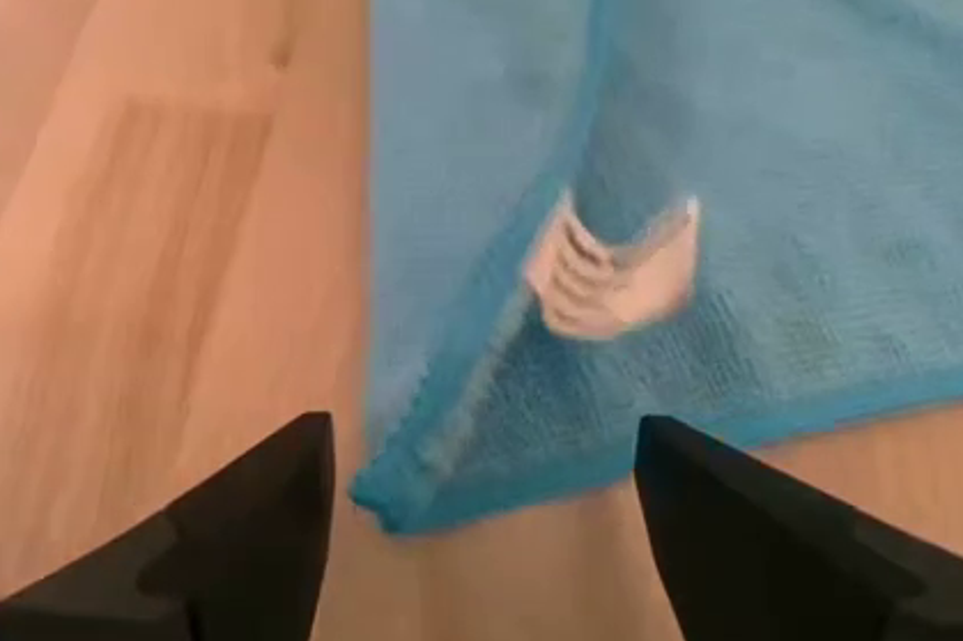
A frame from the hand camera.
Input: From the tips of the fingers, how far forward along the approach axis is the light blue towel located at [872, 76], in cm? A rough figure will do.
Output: 7 cm
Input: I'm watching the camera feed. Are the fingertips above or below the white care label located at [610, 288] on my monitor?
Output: below
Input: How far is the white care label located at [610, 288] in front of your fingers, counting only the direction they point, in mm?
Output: 24 mm
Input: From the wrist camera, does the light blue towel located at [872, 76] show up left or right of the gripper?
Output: right
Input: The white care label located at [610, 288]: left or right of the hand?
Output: right
